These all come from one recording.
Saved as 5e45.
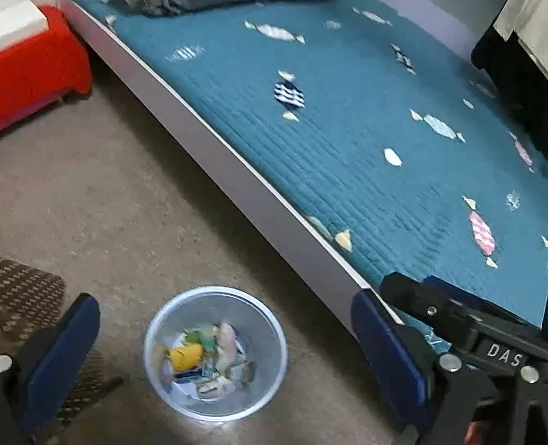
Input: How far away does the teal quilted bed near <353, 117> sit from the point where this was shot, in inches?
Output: 25.6 inches
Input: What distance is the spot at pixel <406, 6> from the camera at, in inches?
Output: 44.7 inches
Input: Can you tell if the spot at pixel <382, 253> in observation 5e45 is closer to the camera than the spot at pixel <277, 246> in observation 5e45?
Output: Yes
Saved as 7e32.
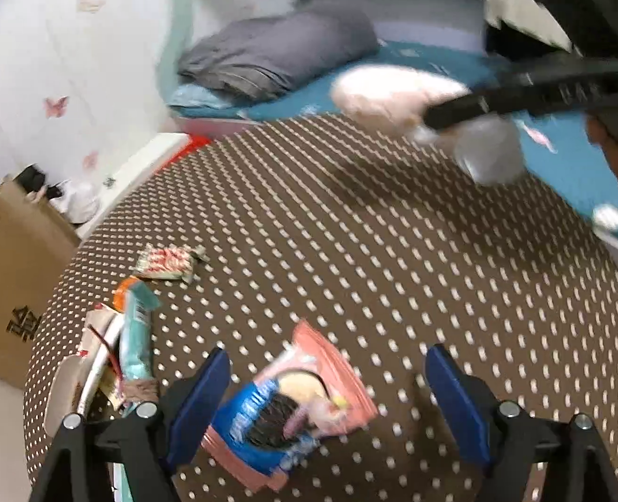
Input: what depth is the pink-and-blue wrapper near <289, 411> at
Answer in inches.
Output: 4.9 inches
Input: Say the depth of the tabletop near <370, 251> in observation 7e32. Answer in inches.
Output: 7.2 inches
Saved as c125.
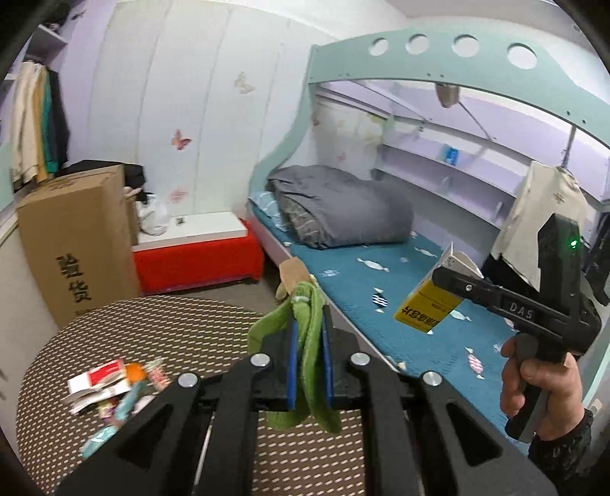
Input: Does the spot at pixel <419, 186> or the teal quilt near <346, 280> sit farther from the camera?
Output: The spot at pixel <419, 186>
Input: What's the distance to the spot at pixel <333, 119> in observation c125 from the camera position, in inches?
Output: 61.5 inches
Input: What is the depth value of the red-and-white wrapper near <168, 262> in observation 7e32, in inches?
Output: 8.2 inches
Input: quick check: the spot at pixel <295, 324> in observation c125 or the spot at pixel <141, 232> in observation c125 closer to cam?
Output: The spot at pixel <295, 324> in observation c125
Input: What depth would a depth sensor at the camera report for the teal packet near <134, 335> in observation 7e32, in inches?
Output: 6.4 inches
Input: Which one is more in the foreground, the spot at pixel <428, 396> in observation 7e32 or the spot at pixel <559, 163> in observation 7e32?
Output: The spot at pixel <428, 396> in observation 7e32
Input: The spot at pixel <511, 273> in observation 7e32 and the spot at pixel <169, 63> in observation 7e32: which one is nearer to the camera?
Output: The spot at pixel <511, 273> in observation 7e32
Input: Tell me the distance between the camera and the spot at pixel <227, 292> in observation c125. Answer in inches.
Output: 55.8 inches
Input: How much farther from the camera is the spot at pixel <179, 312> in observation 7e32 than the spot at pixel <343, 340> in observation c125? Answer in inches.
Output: 3.8 inches
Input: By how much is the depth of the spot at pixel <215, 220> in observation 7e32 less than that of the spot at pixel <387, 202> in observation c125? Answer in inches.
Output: 45.2 inches
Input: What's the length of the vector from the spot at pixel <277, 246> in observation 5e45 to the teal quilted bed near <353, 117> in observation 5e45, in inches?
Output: 12.4 inches
